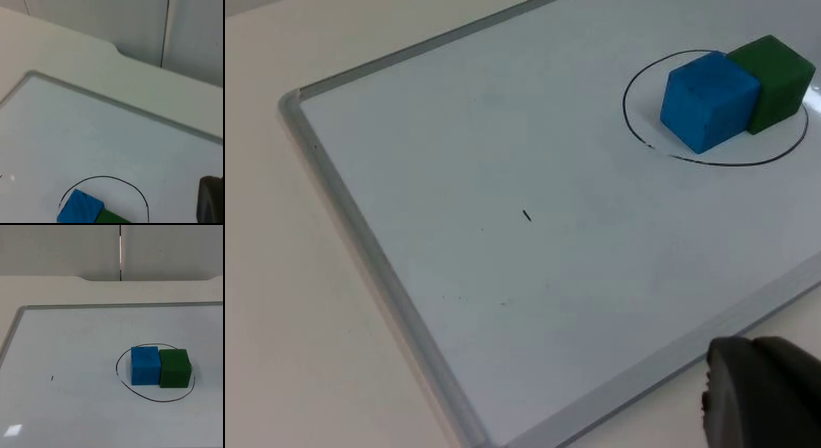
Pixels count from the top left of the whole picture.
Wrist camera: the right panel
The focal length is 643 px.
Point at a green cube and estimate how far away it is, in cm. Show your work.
Location: (779, 79)
Edges: (765, 37), (786, 118)
Size in pixels = √((786 − 765)² + (118 − 37)²) = 84 px
Real size ≈ 6.7 cm
Depth = focal length × real size / size in pixels = 643 × 6.7 / 84 = 51.3 cm
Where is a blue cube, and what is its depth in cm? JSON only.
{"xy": [706, 101], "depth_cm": 47.9}
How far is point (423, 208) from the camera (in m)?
0.495
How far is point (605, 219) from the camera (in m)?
0.477
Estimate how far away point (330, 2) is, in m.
0.693
